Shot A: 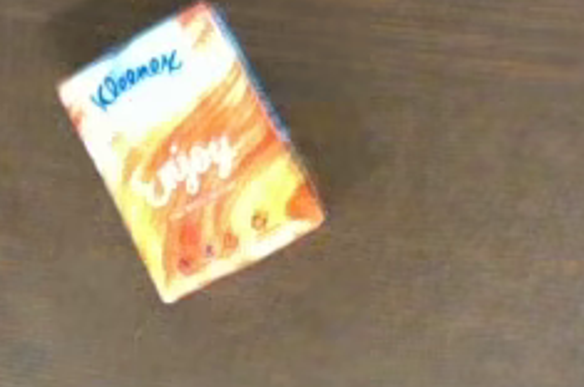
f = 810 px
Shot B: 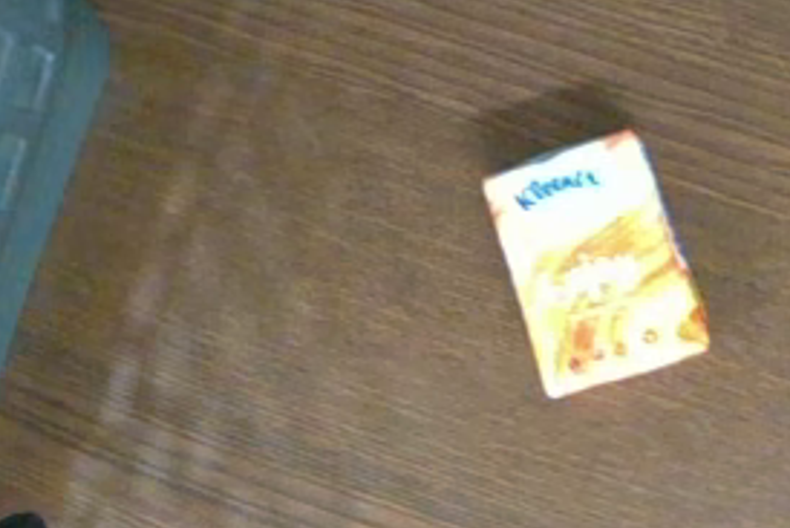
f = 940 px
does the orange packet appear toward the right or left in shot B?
Right
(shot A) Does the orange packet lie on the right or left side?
Left
